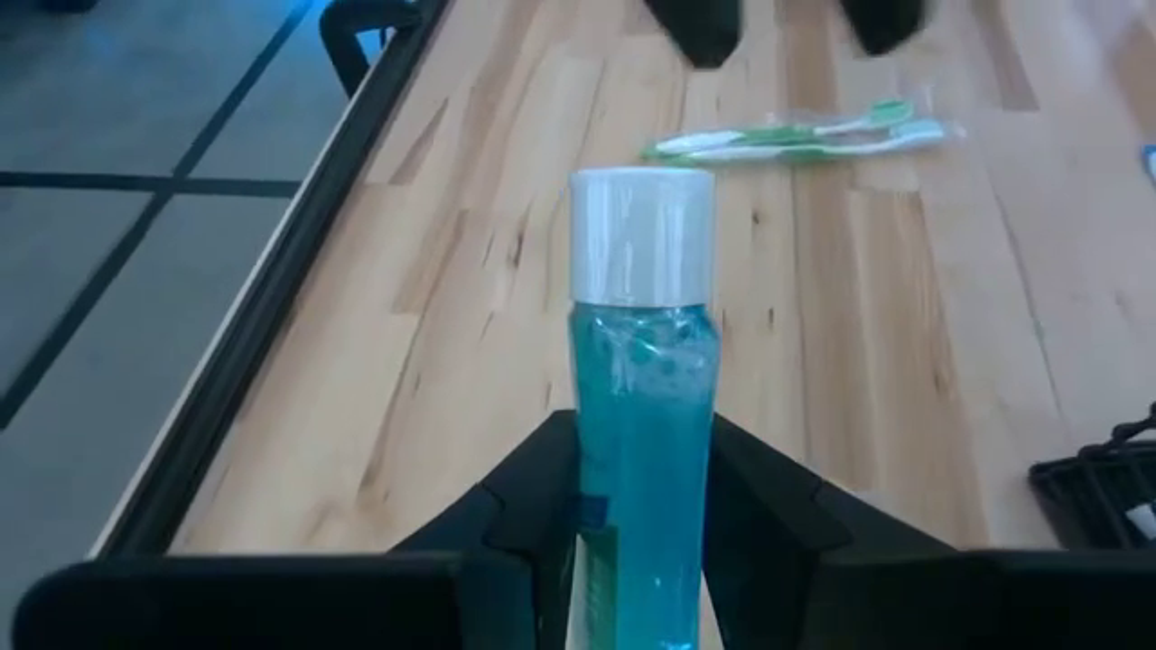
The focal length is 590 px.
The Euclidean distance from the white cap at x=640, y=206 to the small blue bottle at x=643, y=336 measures 1.8 cm.
